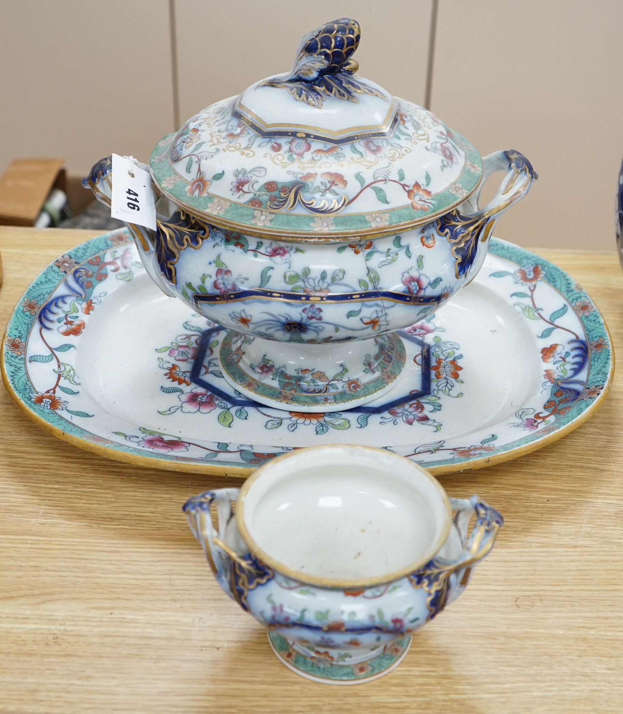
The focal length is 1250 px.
true distance the tureen lid @ (316, 153) to the tureen handle @ (138, 232) (inches):
7
distance from camera to the tureen handle @ (138, 232) (inches):
41
measured distance point (396, 496) to the white auction tag @ (132, 193) (inches):
14
distance the tureen foot @ (312, 370) to the lidded soup tureen @ (316, 225) (inches):
7
the lidded soup tureen @ (316, 225) z distance from camera (inches):
38
Distance (point (414, 243), point (292, 504)) (inches):
10
the tureen lid distance to camera (inches):
38
the white auction tag depth (from camera) (inches):
41
